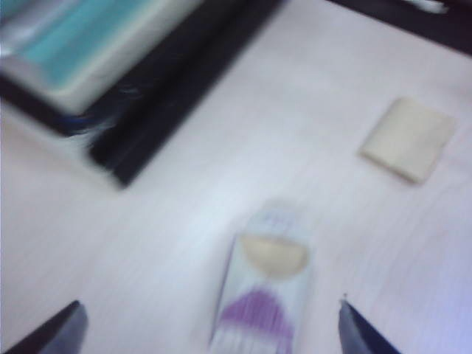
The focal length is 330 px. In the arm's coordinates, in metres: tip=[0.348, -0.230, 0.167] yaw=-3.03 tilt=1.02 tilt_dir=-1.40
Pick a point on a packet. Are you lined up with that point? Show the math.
Packet: pixel (409, 137)
Where the gripper would land, going straight down: (242, 339)
Gap right in the picture ≈ 0.133 m
Gap up in the picture ≈ 0.153 m
Picture right, in the arm's axes = (cos(yaw), sin(yaw)) = (cos(-3.03), sin(-3.03)) = (-0.994, -0.111)
Picture up, in the arm's axes = (-sin(yaw), cos(yaw)) = (0.111, -0.994)
Move = gap right × picture right + gap up × picture up = 0.133 × (-0.994, -0.111) + 0.153 × (0.111, -0.994) = (-0.115, -0.167) m
New position = tip + move = (0.348, -0.230) + (-0.115, -0.167) = (0.233, -0.397) m
Length of the move = √((-0.115)² + (-0.167)²) = 0.203 m
Lined up (within 0.02 m)? 0.203 ≥ 0.02, so no
